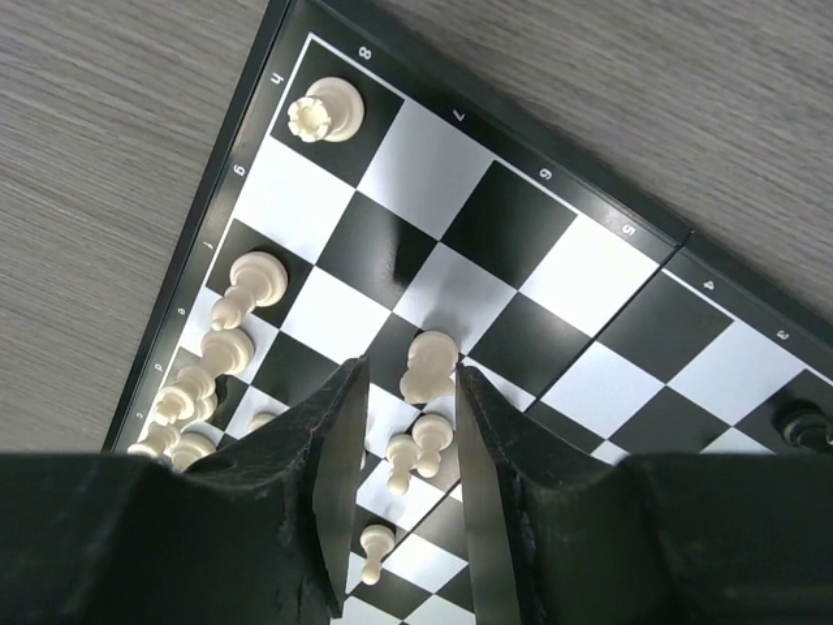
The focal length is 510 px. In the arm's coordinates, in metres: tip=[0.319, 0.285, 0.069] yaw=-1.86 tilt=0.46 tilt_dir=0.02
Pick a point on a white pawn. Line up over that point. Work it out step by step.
White pawn: pixel (430, 365)
Spot straight below the gripper: (425, 320)
Offset right in the image ≈ 0.004 m
Offset up in the image ≈ -0.009 m
Image right, in the arm's axes = (cos(yaw), sin(yaw)) = (cos(-1.86), sin(-1.86)) = (-0.285, -0.958)
Image up, in the arm's axes = (-sin(yaw), cos(yaw)) = (0.958, -0.285)
Move = offset right * image right + offset up * image up = 0.004 * (-0.285, -0.958) + (-0.009) * (0.958, -0.285) = (-0.010, -0.001) m
Goal = tip + move = (0.319, 0.285) + (-0.010, -0.001) = (0.309, 0.284) m
Length of the move = sqrt((-0.010)^2 + (-0.001)^2) = 0.010 m
Already lined up (within 0.02 m)? 0.010 < 0.02, so yes
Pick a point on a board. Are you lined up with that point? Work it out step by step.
Board: pixel (592, 280)
Spot straight below the gripper: (425, 320)
Offset right in the image ≈ 0.055 m
Offset up in the image ≈ 0.019 m
Image right, in the arm's axes = (cos(yaw), sin(yaw)) = (cos(-1.86), sin(-1.86)) = (-0.285, -0.958)
Image up, in the arm's axes = (-sin(yaw), cos(yaw)) = (0.958, -0.285)
Move = offset right * image right + offset up * image up = 0.055 * (-0.285, -0.958) + 0.019 * (0.958, -0.285) = (0.003, -0.058) m
Goal = tip + move = (0.319, 0.285) + (0.003, -0.058) = (0.322, 0.227) m
Length of the move = sqrt(0.003^2 + (-0.058)^2) = 0.058 m
Lined up (within 0.02 m)? 0.058 >= 0.02, so no
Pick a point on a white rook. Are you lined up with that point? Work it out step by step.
White rook: pixel (326, 113)
Spot straight below the gripper: (425, 320)
Offset right in the image ≈ -0.022 m
Offset up in the image ≈ 0.071 m
Image right, in the arm's axes = (cos(yaw), sin(yaw)) = (cos(-1.86), sin(-1.86)) = (-0.285, -0.958)
Image up, in the arm's axes = (-sin(yaw), cos(yaw)) = (0.958, -0.285)
Move = offset right * image right + offset up * image up = -0.022 * (-0.285, -0.958) + 0.071 * (0.958, -0.285) = (0.074, 0.001) m
Goal = tip + move = (0.319, 0.285) + (0.074, 0.001) = (0.393, 0.286) m
Length of the move = sqrt(0.074^2 + 0.001^2) = 0.074 m
Lined up (within 0.02 m)? 0.074 >= 0.02, so no
